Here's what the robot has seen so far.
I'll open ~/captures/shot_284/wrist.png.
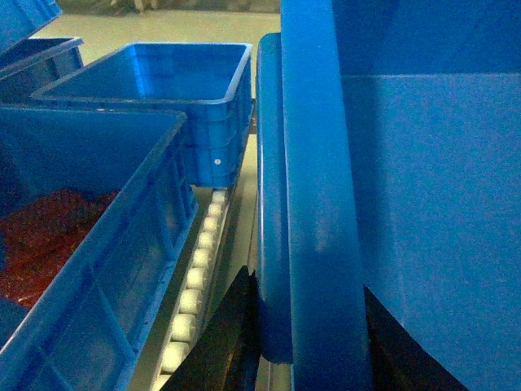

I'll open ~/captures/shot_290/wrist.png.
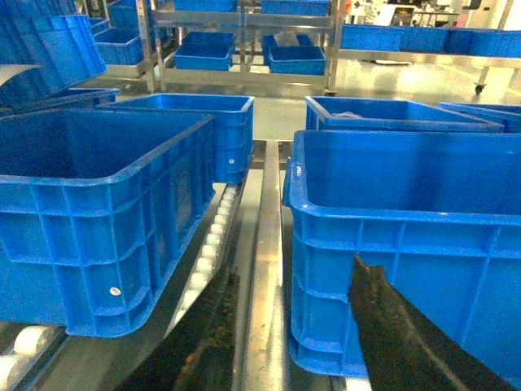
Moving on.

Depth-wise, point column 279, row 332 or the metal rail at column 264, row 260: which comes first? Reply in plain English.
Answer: Point column 279, row 332 is closest.
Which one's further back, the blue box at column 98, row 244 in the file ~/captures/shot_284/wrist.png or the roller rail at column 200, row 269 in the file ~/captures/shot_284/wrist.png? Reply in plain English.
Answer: The farther one is the roller rail.
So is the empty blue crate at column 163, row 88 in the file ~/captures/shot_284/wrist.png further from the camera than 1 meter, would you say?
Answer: No
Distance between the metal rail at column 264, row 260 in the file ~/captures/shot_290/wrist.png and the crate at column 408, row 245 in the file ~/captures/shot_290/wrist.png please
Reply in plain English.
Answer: Around 0.238 meters.
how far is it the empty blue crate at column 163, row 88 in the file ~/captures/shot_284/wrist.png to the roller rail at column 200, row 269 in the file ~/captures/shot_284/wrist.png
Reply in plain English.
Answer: Close to 0.605 meters.
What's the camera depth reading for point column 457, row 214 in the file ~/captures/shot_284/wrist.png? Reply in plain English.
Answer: The depth is 0.239 meters.
